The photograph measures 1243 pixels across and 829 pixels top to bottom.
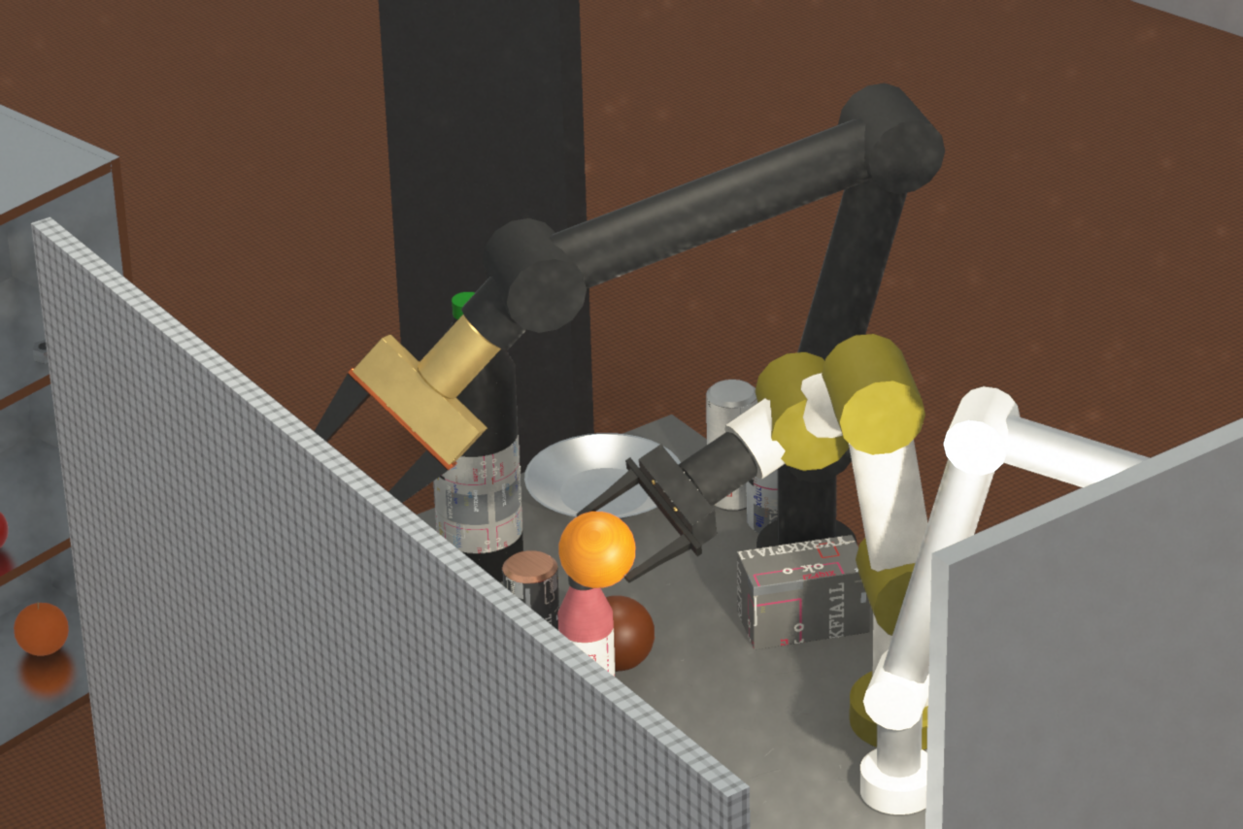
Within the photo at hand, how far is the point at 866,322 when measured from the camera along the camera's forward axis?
3.616 meters

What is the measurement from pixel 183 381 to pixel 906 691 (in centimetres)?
70.9

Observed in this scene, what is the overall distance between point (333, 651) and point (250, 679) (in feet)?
0.668

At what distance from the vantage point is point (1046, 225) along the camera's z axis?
246.89 inches

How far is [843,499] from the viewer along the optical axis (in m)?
5.562

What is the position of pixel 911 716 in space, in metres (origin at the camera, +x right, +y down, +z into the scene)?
(0.264, 0.275, 3.359)

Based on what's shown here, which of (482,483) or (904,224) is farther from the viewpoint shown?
(904,224)

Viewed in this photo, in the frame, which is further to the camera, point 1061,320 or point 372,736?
point 1061,320

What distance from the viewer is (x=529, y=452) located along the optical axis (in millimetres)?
5465

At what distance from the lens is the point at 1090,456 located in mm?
3181

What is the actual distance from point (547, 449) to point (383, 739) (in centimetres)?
81.7

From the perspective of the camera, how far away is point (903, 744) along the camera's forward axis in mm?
3392

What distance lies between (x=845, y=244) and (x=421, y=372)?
1.413 feet

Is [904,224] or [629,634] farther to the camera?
[904,224]

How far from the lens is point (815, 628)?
365.3 cm

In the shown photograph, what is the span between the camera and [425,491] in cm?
561.0

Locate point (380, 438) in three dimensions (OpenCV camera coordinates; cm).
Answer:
(-37.5, 3.7, 574.4)

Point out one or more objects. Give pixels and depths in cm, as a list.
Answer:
- plate (588, 474): 392.6 cm
